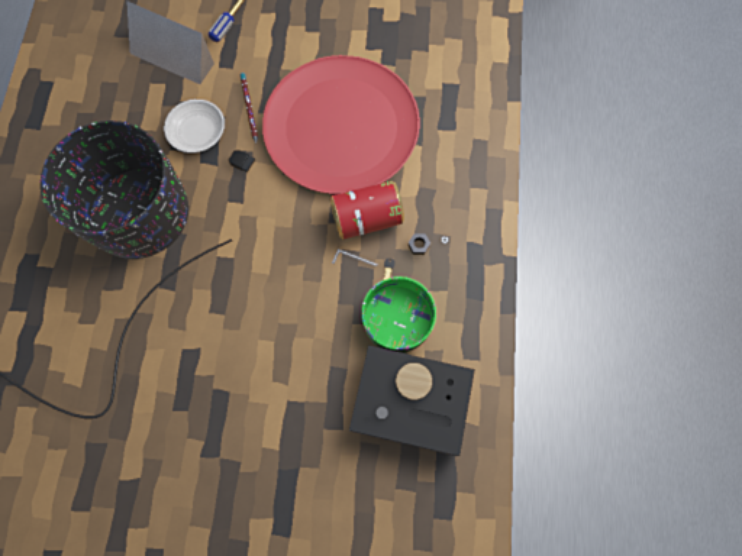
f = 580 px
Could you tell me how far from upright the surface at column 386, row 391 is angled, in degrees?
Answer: 90
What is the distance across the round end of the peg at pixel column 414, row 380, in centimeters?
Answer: 5
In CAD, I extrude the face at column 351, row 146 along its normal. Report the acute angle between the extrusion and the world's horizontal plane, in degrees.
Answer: 90
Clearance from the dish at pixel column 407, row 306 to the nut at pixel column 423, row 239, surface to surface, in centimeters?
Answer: 6
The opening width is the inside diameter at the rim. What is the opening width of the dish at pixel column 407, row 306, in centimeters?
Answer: 11
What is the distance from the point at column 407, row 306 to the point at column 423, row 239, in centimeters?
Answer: 12
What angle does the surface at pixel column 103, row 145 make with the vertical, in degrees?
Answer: 2
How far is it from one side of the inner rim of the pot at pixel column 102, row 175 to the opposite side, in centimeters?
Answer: 18
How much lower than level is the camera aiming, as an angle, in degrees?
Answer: 73
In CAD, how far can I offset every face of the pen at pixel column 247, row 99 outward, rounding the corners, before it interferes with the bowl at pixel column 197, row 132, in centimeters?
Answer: 4
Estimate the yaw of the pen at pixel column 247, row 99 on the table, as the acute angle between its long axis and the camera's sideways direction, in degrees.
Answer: 77
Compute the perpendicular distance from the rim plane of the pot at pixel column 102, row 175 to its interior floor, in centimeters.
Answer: 14
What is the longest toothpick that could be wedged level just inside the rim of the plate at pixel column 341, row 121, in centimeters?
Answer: 27
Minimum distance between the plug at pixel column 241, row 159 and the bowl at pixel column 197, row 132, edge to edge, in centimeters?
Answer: 3
